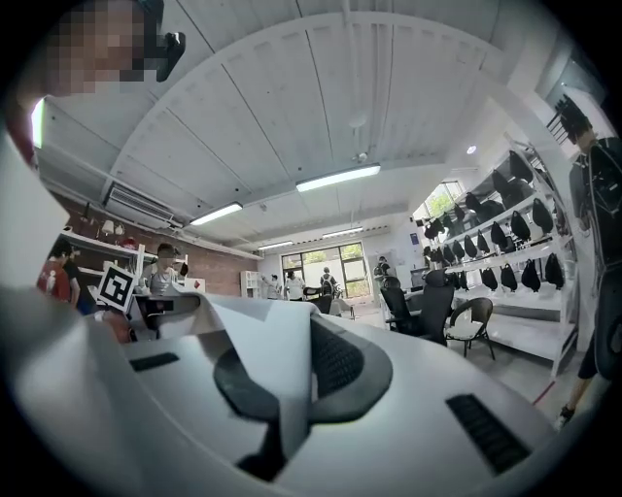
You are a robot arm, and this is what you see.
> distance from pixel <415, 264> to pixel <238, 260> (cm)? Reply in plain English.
The 3D distance between pixel <415, 264> and pixel <238, 260> comes to 646 cm.
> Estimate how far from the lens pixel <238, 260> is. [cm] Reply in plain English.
The distance from the camera to pixel <238, 260> is 510 cm.
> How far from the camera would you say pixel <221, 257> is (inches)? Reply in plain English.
Looking through the camera, pixel <221, 257> is about 172 in away.
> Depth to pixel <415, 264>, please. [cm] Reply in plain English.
In camera coordinates, pixel <415, 264> has a depth of 454 cm.
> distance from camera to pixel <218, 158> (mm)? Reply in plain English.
Looking through the camera, pixel <218, 158> is about 1625 mm away.
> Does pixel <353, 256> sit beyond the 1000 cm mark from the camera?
nope
